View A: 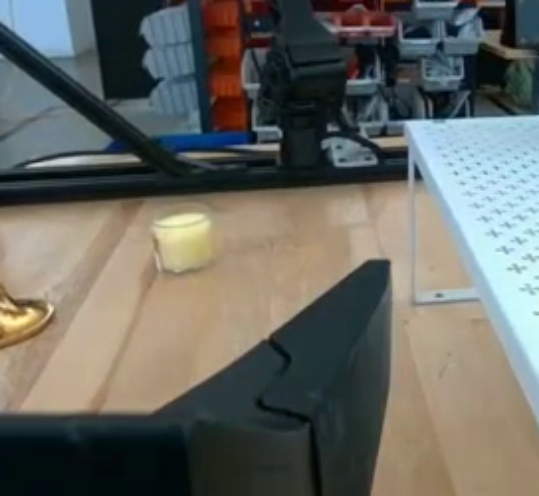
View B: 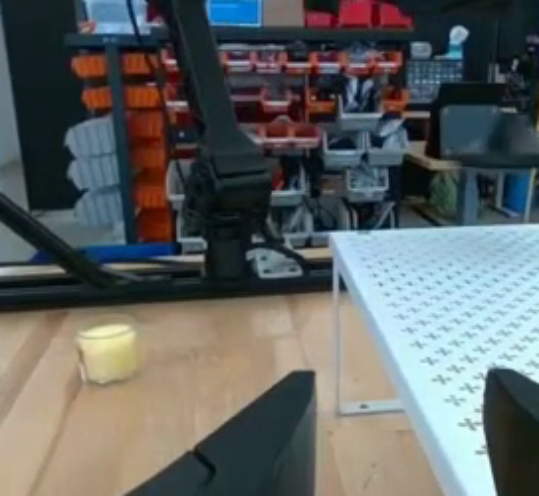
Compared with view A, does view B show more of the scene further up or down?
up
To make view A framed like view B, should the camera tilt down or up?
up
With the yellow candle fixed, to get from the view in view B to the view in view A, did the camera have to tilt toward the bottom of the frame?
yes
